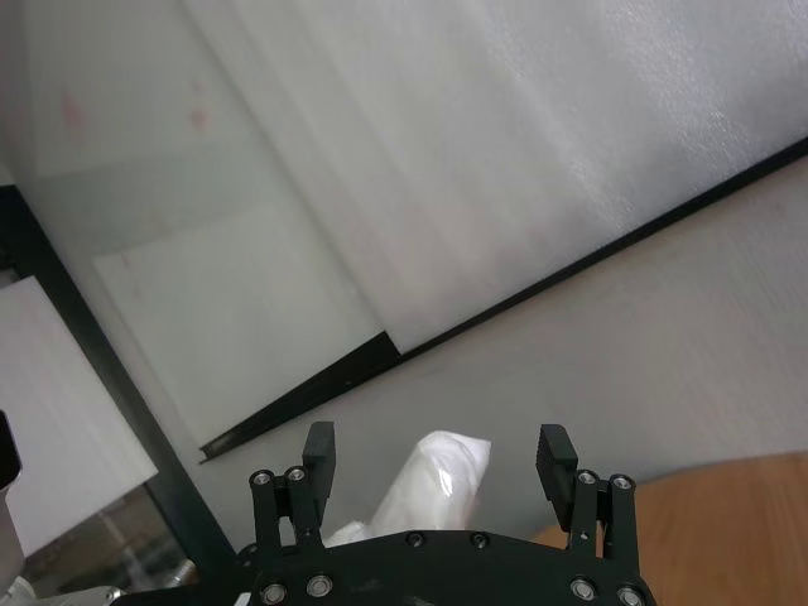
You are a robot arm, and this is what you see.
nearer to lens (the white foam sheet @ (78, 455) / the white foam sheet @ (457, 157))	The white foam sheet @ (457, 157).
